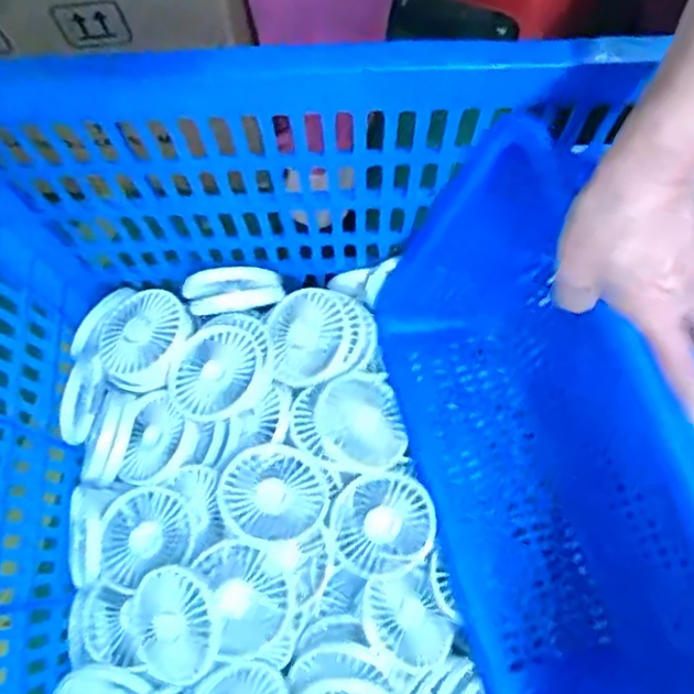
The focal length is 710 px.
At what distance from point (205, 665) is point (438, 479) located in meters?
0.24

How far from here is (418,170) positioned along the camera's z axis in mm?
489

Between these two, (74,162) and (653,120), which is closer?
(653,120)

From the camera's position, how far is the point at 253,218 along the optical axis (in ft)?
1.81

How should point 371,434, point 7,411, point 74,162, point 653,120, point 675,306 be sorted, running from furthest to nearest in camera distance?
point 371,434, point 7,411, point 74,162, point 675,306, point 653,120

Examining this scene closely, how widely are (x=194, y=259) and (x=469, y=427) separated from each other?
280 mm

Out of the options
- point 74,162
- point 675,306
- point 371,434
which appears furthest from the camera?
point 371,434

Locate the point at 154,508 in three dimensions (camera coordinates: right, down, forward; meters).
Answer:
(-0.164, 0.138, 0.607)

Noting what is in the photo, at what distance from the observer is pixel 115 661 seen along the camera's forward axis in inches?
22.34

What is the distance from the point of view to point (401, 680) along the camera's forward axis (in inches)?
22.25

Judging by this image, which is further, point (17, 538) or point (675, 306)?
point (17, 538)

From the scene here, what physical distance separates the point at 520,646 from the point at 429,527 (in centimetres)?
11.4

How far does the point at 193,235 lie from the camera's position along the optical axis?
573 mm

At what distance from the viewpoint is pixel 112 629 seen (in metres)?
0.58

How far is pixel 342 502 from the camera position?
60.5 centimetres

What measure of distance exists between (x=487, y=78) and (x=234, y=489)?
36.3 centimetres

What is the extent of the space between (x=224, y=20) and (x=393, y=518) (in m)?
0.42

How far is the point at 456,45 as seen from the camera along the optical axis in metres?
0.40

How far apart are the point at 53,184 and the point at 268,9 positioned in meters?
0.21

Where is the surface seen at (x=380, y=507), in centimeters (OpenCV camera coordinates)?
(2.8, 13.4, 59.3)

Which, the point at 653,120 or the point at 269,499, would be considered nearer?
the point at 653,120

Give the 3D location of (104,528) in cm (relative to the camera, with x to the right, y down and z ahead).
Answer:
(-20.4, 15.2, 59.7)

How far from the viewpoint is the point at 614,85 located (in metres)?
0.41
